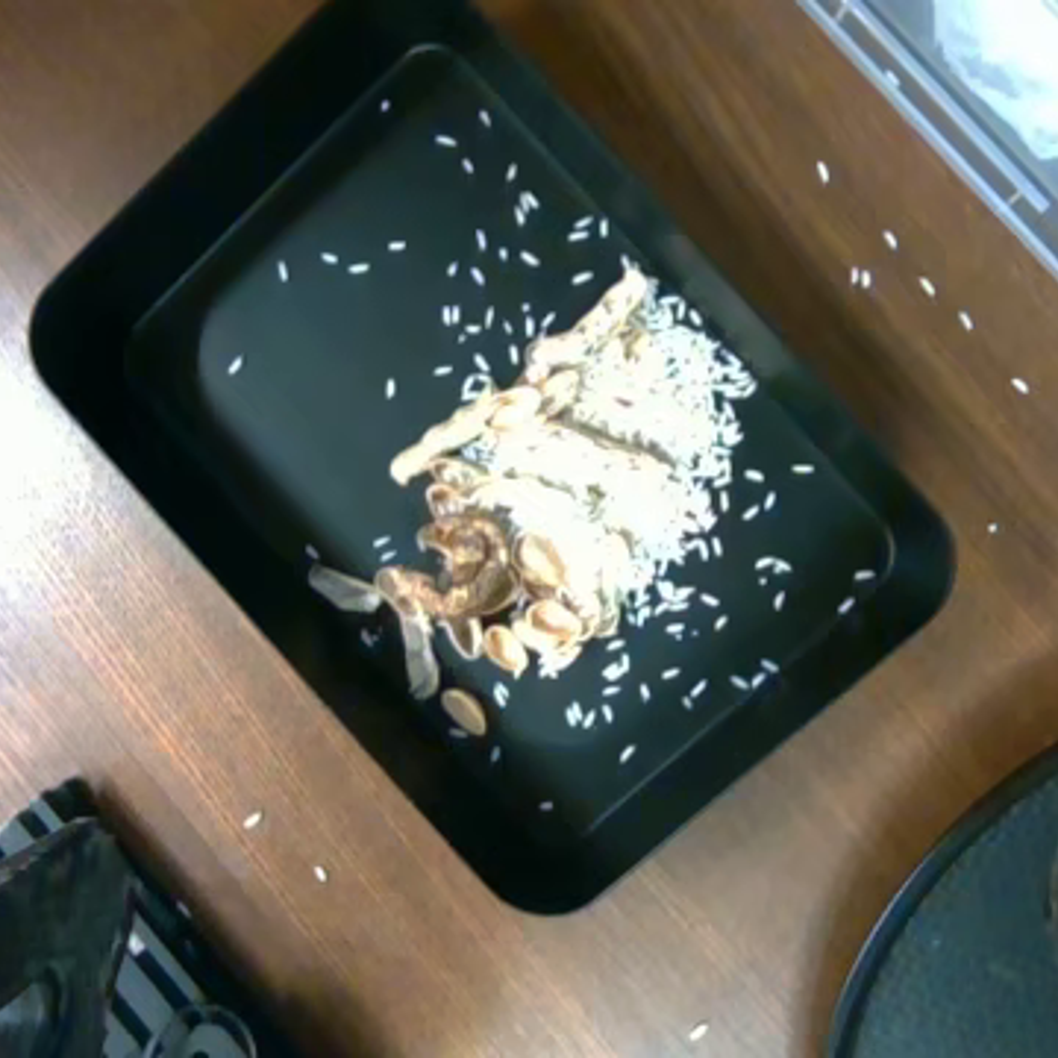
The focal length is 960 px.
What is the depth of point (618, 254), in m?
0.332
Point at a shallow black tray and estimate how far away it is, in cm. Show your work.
Pixel: (218, 365)
Edges: (204, 134), (759, 753)
Span in the image = √((759 − 204)² + (753 − 134)²) = 831 px
Actual span ≈ 27.3 cm
Depth = focal length × actual span ÷ span in the image = 960 × 27.3 ÷ 831 = 31.5 cm
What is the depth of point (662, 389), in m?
0.333
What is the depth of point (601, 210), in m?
0.331
